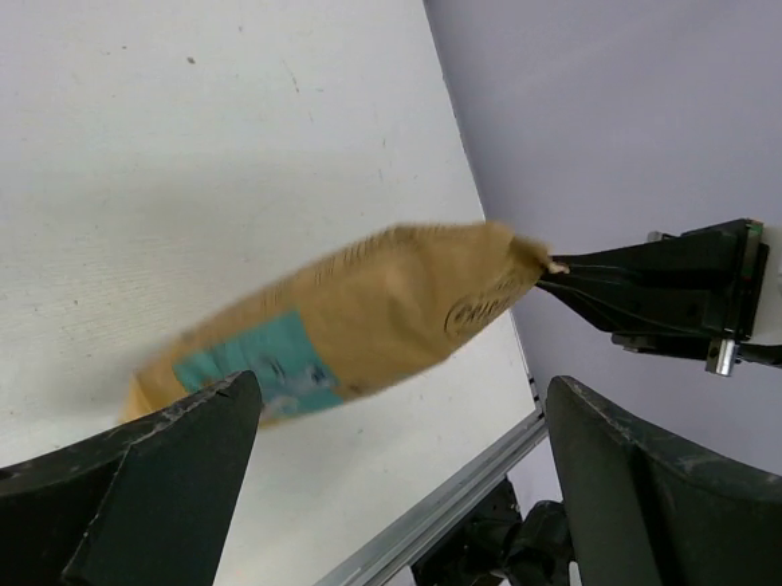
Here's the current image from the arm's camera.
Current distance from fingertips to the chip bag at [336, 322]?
It's 119 mm.
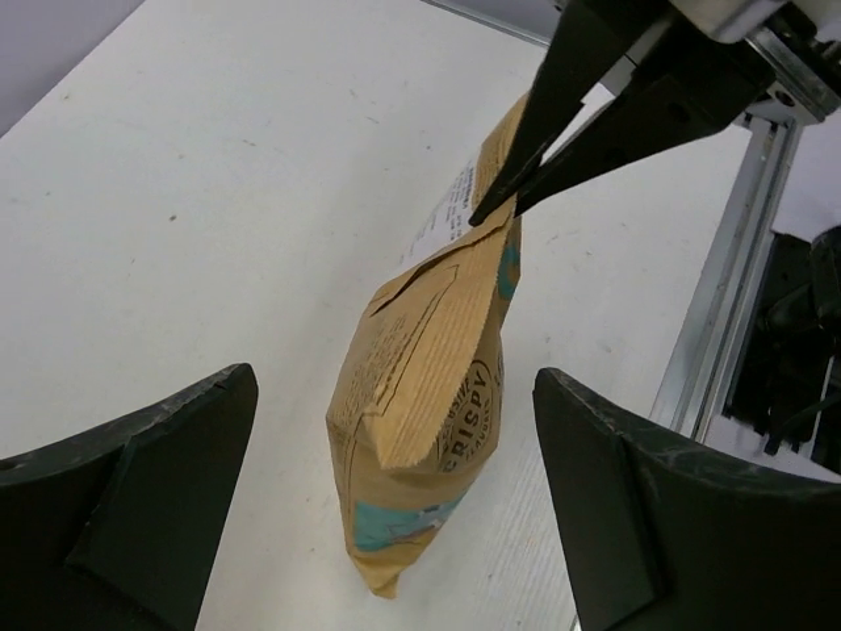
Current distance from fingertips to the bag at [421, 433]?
It's 18 mm.
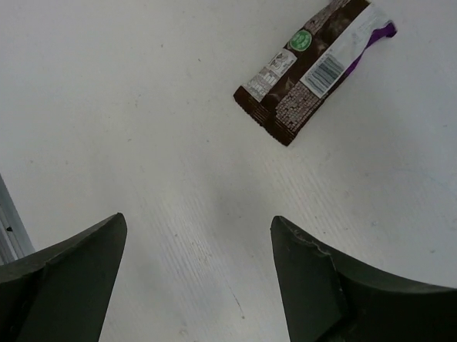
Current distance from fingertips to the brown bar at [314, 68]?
It's 164 mm.
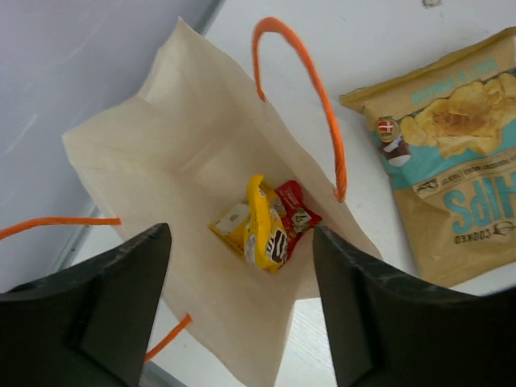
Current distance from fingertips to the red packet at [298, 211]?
It's 258 mm.
